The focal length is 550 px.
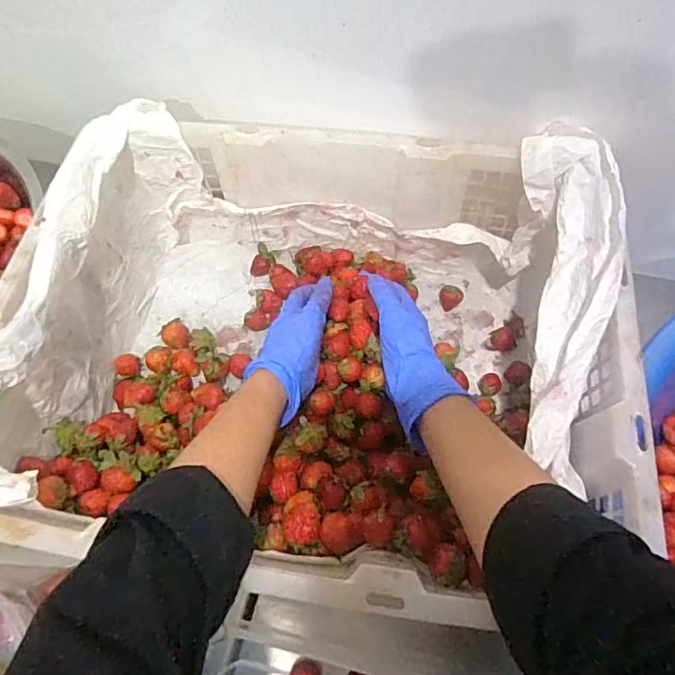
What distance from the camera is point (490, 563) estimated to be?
0.31 m

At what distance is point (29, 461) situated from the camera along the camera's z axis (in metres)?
0.45

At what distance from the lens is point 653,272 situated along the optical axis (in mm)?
594

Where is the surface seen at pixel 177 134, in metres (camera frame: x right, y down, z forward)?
(-0.146, -0.187, 0.484)

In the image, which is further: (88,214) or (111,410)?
(111,410)

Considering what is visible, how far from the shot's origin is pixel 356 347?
0.48 metres

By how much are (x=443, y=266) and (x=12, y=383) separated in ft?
1.32

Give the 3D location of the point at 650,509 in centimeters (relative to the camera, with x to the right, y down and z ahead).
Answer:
(18.7, 10.1, 33.5)

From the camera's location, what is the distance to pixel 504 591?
0.30 meters

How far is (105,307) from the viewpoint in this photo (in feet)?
1.74

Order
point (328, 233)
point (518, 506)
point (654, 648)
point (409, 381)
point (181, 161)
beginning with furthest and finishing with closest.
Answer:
1. point (328, 233)
2. point (181, 161)
3. point (409, 381)
4. point (518, 506)
5. point (654, 648)

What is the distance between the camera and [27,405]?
0.45 m

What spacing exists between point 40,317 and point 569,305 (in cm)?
39.4

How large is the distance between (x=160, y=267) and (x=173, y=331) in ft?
0.31

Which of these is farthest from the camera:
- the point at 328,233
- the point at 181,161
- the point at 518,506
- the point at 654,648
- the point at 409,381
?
the point at 328,233

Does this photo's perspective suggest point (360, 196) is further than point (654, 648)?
Yes

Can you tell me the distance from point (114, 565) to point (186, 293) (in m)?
0.38

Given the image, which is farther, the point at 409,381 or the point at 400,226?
the point at 400,226

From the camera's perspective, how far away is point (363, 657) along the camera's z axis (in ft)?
1.48

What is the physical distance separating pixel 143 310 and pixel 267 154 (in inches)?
8.59

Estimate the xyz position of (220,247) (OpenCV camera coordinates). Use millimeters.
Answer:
(-132, -104, 614)

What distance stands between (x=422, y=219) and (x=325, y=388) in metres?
0.19

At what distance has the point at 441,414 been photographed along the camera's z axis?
0.39m
